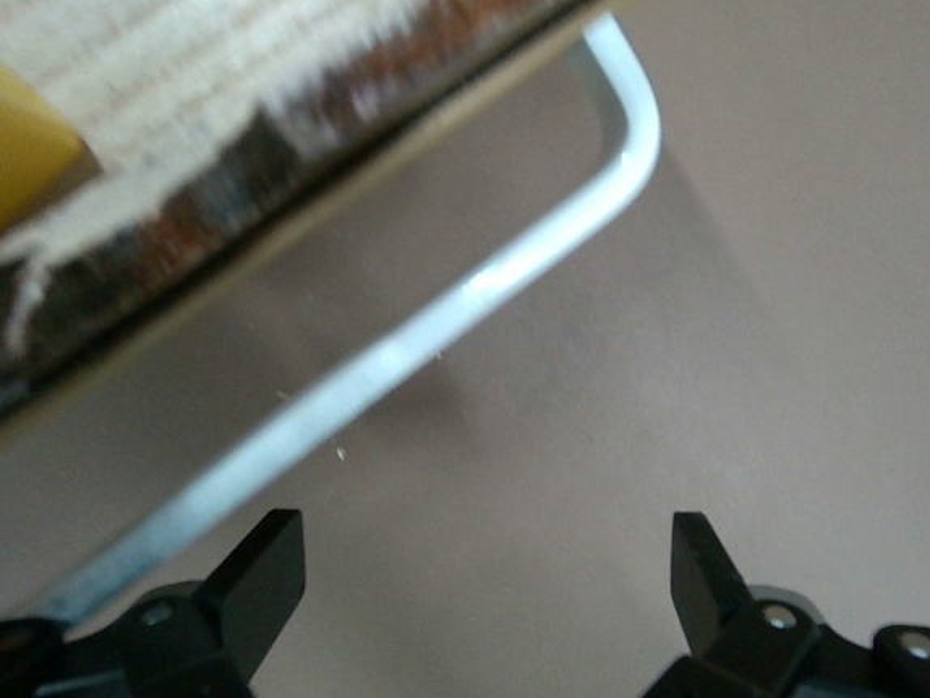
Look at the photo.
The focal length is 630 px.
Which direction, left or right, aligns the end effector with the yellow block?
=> Left, that's it.
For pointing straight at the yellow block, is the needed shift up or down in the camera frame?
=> Move up in the image.
